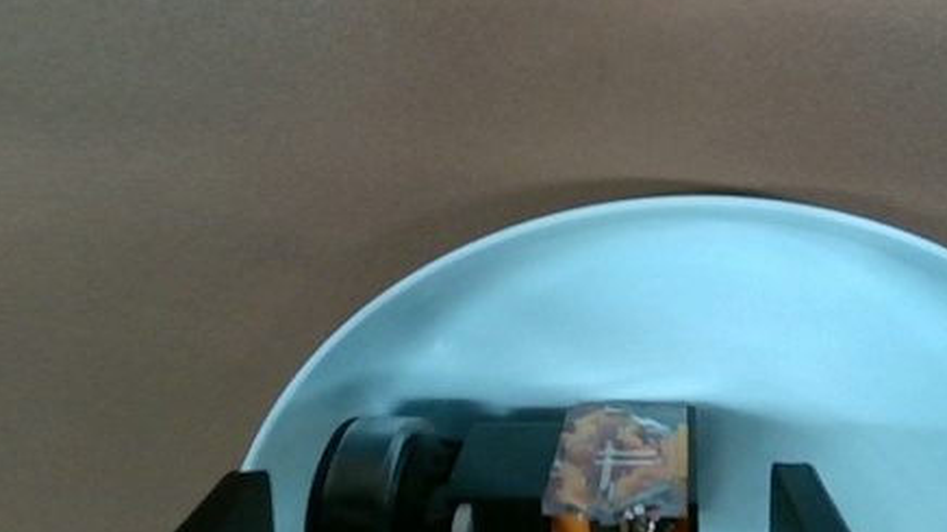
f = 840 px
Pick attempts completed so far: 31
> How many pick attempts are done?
31 pick attempts
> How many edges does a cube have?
Twelve edges
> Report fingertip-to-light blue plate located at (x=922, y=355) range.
roughly 7.9 centimeters
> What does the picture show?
A round, pale blue plate on a plain brown surface holds a dark cylindrical object and a small box-like item with an orange and white pattern, with black gripper tips at the bottom edge.
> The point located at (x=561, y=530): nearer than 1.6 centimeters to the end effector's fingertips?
no
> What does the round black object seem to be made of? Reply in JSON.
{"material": "plastic"}
